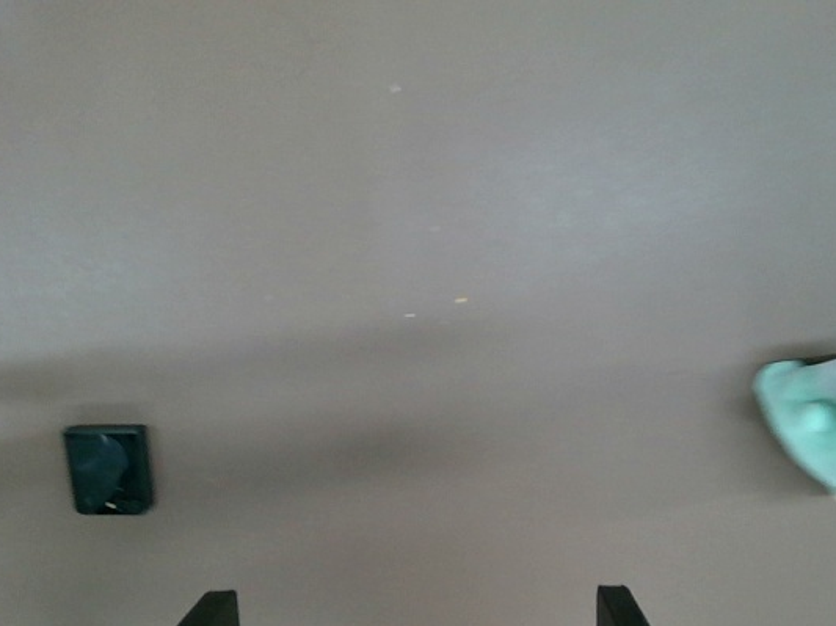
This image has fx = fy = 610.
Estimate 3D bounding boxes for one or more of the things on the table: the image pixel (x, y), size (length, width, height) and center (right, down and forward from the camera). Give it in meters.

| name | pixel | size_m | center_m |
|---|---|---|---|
| black square plastic object | [109, 468] | [0.085, 0.074, 0.018] | [-0.282, 0.143, 0.564] |

